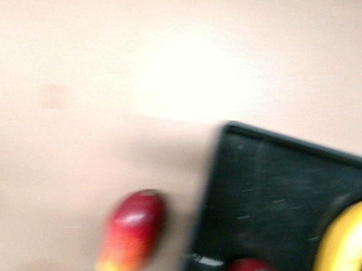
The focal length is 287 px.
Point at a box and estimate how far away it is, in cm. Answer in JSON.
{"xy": [268, 188], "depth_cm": 35.8}
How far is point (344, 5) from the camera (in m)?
0.312
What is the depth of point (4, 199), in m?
0.392
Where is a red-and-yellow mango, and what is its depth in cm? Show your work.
Pixel: (133, 232)
Opposite edges: (106, 225), (157, 243)
Size in pixels = √((157 − 106)² + (243 − 225)²) = 54 px
Real size ≈ 6.4 cm
Distance = focal length × real size / size in pixels = 287 × 6.4 / 54 = 34.0 cm
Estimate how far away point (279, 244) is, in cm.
37.2
